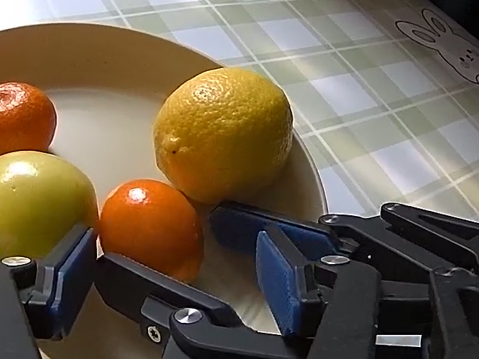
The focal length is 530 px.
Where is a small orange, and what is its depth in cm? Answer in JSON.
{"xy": [149, 226], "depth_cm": 17.6}
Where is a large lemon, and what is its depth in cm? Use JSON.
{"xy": [224, 134], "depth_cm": 19.4}
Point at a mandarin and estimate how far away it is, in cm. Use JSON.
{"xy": [13, 120], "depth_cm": 20.5}
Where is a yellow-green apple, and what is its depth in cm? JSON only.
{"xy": [32, 204], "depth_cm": 16.2}
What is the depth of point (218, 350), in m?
0.107
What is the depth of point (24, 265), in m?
0.105
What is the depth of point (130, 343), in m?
0.177
